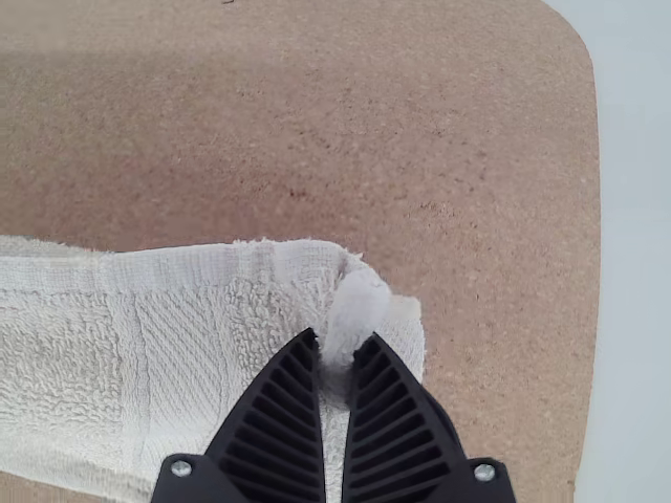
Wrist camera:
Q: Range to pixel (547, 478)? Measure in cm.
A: About 20.1 centimeters
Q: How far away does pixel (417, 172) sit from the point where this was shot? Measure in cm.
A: About 22.3 centimeters
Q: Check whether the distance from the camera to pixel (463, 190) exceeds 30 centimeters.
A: Nope
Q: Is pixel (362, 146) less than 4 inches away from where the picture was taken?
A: Nope
